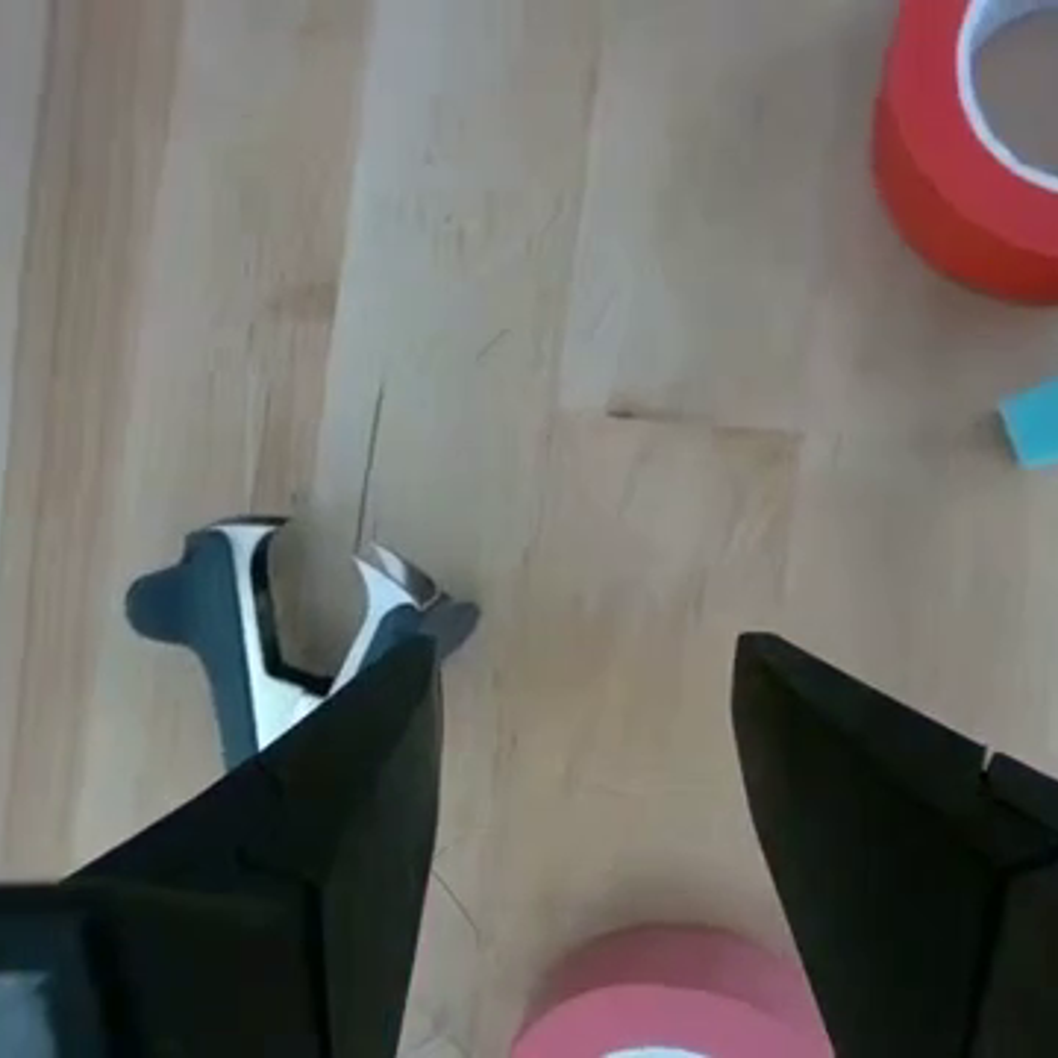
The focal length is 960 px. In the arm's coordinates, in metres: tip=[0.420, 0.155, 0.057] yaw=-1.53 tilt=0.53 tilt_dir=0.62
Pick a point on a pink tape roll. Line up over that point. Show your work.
Pink tape roll: at (671, 988)
Where the gripper would land: (687, 658)
Error right in the picture ≈ 0.000 m
Error up in the picture ≈ -0.048 m
Picture right, in the arm's axes = (cos(yaw), sin(yaw)) = (cos(-1.53), sin(-1.53)) = (0.041, -0.999)
Picture up, in the arm's axes = (-sin(yaw), cos(yaw)) = (0.999, 0.041)
Move = error right · picture right + error up · picture up = 0.000 · (0.041, -0.999) + (-0.048) · (0.999, 0.041) = (-0.048, -0.002) m
Target = tip + move = (0.420, 0.155) + (-0.048, -0.002) = (0.372, 0.153) m
Distance to move = √((-0.048)² + (-0.002)²) = 0.048 m
Lined up before the move (within 0.02 m)? 0.048 ≥ 0.02, so no
